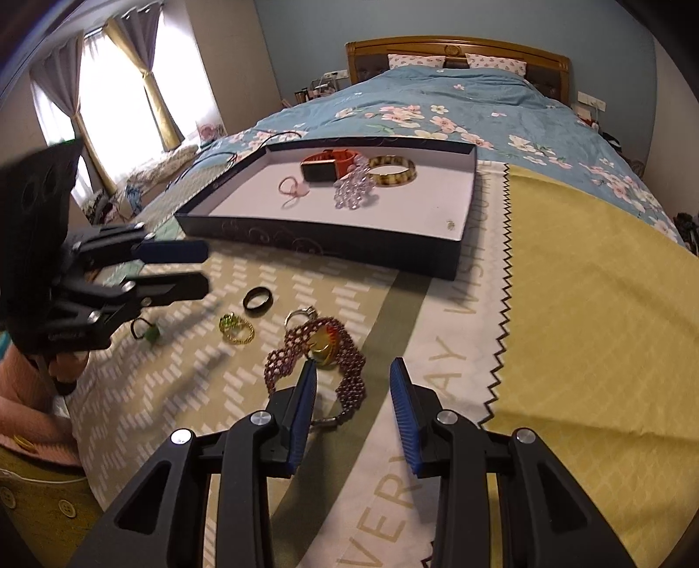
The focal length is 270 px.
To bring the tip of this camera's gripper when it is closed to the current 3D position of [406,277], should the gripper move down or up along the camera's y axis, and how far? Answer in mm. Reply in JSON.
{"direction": "up", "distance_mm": 53}

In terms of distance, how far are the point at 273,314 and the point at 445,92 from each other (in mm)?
1348

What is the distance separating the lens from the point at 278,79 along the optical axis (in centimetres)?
206.1

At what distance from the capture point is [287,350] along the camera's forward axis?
149mm

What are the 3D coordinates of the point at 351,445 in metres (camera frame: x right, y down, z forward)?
(0.000, 0.066, 0.112)

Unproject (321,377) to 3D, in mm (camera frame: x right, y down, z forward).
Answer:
(-16, 39, 138)

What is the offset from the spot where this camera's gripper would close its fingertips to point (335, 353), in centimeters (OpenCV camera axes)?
(-0.9, -1.0, 1.1)

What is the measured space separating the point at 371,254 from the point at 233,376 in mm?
117

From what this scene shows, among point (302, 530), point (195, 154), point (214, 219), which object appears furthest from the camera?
point (195, 154)

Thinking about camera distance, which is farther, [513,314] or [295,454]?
[513,314]

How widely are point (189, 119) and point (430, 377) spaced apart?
116.63 inches

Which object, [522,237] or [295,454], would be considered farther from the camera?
[522,237]

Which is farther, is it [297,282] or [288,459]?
[297,282]

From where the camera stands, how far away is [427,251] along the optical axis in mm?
153

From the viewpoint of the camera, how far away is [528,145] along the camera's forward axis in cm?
54.4

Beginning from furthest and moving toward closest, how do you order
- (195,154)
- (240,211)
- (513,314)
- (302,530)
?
(195,154) > (240,211) > (513,314) > (302,530)

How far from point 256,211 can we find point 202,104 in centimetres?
262.3

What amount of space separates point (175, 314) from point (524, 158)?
683mm

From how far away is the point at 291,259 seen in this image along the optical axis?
20.3 cm

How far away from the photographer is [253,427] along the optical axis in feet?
0.234

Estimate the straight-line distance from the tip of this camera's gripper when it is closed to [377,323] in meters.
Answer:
0.037

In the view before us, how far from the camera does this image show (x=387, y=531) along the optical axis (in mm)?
82

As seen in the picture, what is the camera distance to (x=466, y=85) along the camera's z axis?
43.86 inches

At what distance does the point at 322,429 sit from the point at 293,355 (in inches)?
1.79

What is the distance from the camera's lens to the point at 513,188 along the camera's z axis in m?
0.222

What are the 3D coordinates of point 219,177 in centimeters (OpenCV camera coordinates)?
(-17.2, -16.3, 29.3)

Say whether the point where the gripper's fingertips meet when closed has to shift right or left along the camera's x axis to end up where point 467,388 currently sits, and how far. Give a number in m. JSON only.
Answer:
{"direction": "right", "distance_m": 0.056}
